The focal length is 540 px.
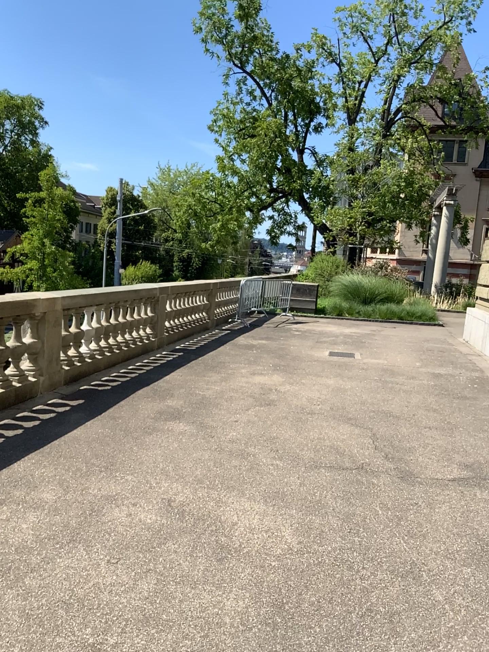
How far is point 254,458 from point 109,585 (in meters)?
1.90

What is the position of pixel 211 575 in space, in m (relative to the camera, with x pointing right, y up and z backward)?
(-0.16, -1.26, -2.67)

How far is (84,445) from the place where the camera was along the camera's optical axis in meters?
4.24

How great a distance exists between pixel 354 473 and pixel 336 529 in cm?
83

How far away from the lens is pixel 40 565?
9.02ft

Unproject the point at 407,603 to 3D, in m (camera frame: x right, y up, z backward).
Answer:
(0.76, -1.33, -2.53)

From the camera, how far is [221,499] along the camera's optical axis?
3.57 m

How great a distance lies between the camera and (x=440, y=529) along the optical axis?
3174 millimetres

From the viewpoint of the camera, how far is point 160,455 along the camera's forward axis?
4.25 metres

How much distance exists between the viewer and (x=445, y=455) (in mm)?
4215

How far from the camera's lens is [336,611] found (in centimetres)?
243

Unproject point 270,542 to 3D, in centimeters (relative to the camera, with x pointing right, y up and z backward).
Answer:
(15, -123, -300)

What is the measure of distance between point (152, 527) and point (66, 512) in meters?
0.55

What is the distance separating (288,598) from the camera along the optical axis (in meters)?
2.49

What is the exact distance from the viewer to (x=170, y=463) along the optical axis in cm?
414
